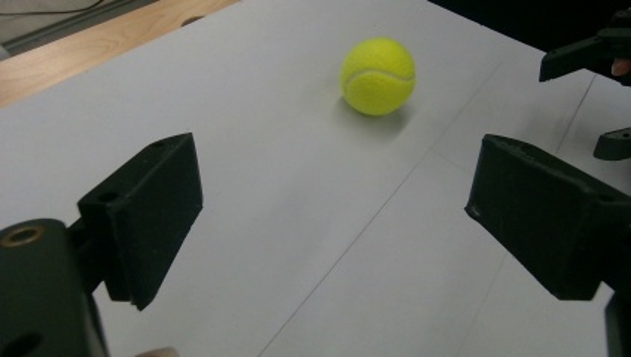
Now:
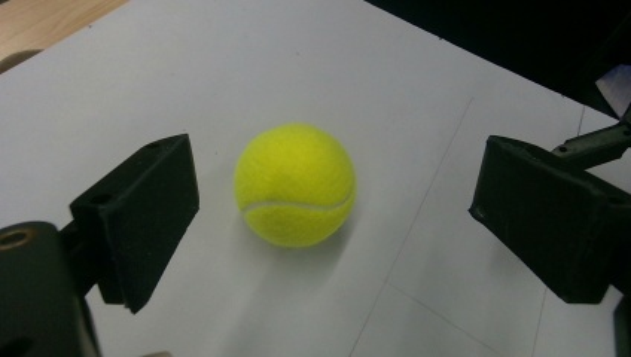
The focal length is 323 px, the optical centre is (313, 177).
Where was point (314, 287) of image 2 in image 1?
[383, 144]
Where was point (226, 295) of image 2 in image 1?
[328, 139]
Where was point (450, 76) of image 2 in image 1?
[485, 48]
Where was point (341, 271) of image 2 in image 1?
[401, 139]
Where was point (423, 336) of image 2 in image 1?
[454, 179]
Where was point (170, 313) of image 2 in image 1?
[295, 142]
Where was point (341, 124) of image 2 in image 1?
hidden
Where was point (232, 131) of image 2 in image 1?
[331, 63]
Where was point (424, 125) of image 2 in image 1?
[463, 74]
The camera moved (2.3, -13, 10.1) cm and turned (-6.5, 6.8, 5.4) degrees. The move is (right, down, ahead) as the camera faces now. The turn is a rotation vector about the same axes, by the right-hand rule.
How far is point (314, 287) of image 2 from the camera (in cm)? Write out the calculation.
Match in image 1: (383, 144)
Lens distortion: small
Corrected for the turn = (383, 144) rotated by (6.5, -6.8, -5.4) degrees = (340, 103)
Shift in y = 103 − 287 = -184 px
Pixels from centre = 103 − 177 = -74 px
Depth = (focal length × move down − pixels from centre × move ahead) / shift = (323 × (-13) − (-74) × 10.1) / (-184) = (-4199 − (-747.4)) / (-184) = -3451.6 / (-184) = 18.8 cm
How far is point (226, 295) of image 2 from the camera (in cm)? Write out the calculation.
Match in image 1: (328, 139)
Lens distortion: small
Corrected for the turn = (328, 139) rotated by (6.5, -6.8, -5.4) degrees = (284, 102)
Shift in y = 102 − 295 = -193 px
Pixels from centre = 102 − 177 = -75 px
Depth = (focal length × move down − pixels from centre × move ahead) / shift = (323 × (-13) − (-75) × 10.1) / (-193) = (-4199 − (-757.5)) / (-193) = -3441.5 / (-193) = 17.8 cm
